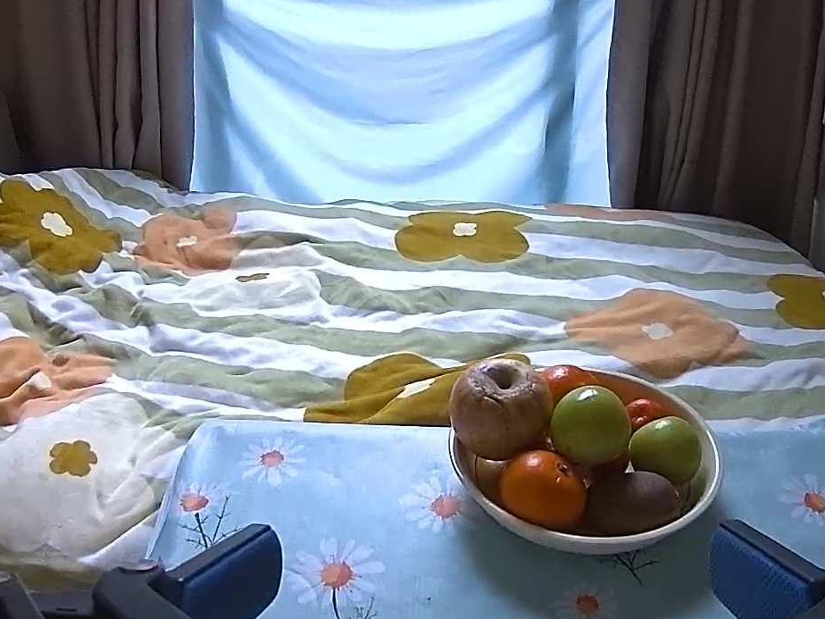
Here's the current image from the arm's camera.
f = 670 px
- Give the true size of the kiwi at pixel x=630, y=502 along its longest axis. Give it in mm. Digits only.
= 62
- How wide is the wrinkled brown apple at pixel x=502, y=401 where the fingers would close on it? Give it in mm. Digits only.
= 69
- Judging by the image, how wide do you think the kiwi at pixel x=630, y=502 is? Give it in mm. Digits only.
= 40
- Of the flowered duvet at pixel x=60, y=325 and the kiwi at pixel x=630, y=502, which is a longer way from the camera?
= flowered duvet
